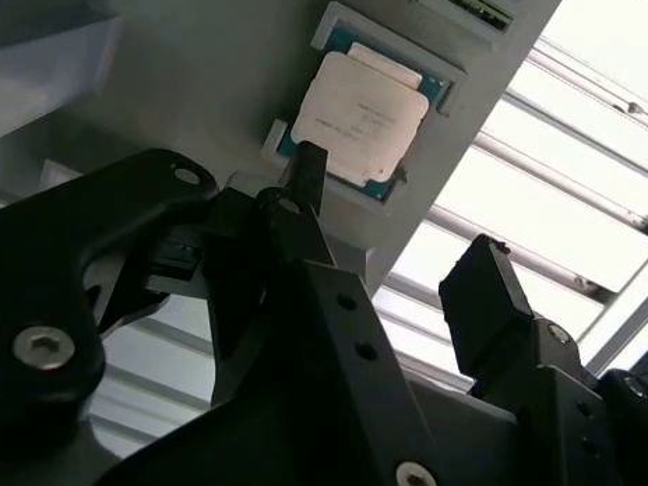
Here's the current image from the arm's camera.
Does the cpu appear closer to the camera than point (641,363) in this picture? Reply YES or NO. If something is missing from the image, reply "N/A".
YES.

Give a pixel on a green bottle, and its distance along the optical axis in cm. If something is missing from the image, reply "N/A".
N/A

